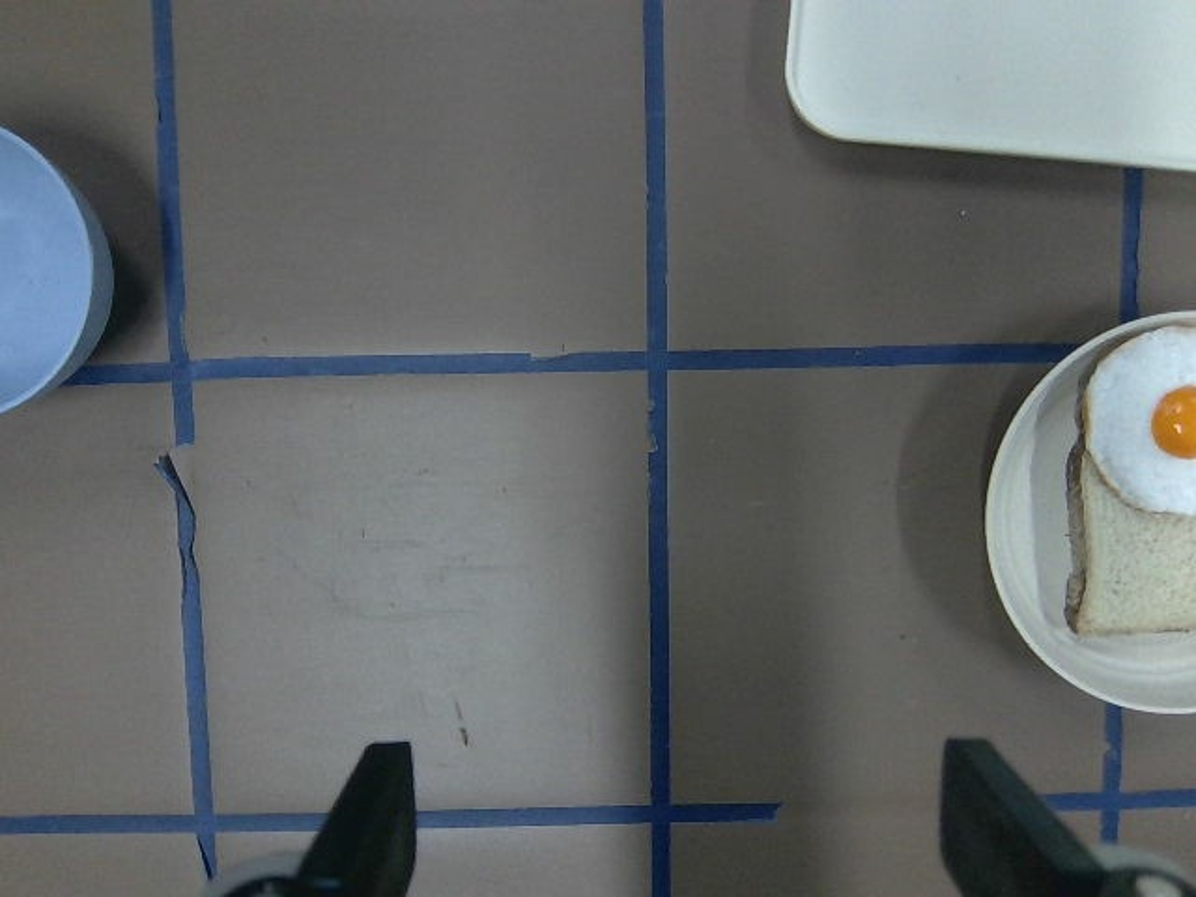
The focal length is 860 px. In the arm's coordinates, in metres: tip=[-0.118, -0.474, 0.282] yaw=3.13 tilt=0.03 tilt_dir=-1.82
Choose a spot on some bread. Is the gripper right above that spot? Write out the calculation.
Bread: at (1131, 583)
Going straight down, the gripper lands at: (623, 520)
Error right in the picture ≈ 0.253 m
Error up in the picture ≈ -0.031 m
Picture right, in the arm's axes = (cos(yaw), sin(yaw)) = (cos(3.13), sin(3.13)) = (-1.000, 0.012)
Picture up, in the arm's axes = (-sin(yaw), cos(yaw)) = (-0.012, -1.000)
Move = error right × picture right + error up × picture up = 0.253 × (-1.000, 0.012) + (-0.031) × (-0.012, -1.000) = (-0.253, 0.034) m
Target = tip + move = (-0.118, -0.474) + (-0.253, 0.034) = (-0.371, -0.440) m
Distance to move = √((-0.253)² + 0.034²) = 0.255 m
Lined up (within 0.02 m)? 0.255 ≥ 0.02, so no
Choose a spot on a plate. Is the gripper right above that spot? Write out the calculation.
Plate: at (1131, 671)
Going straight down, the gripper lands at: (623, 520)
Error right in the picture ≈ 0.262 m
Error up in the picture ≈ -0.079 m
Picture right, in the arm's axes = (cos(yaw), sin(yaw)) = (cos(3.13), sin(3.13)) = (-1.000, 0.012)
Picture up, in the arm's axes = (-sin(yaw), cos(yaw)) = (-0.012, -1.000)
Move = error right × picture right + error up × picture up = 0.262 × (-1.000, 0.012) + (-0.079) × (-0.012, -1.000) = (-0.261, 0.082) m
Target = tip + move = (-0.118, -0.474) + (-0.261, 0.082) = (-0.379, -0.392) m
Distance to move = √((-0.261)² + 0.082²) = 0.274 m
Lined up (within 0.02 m)? 0.274 ≥ 0.02, so no
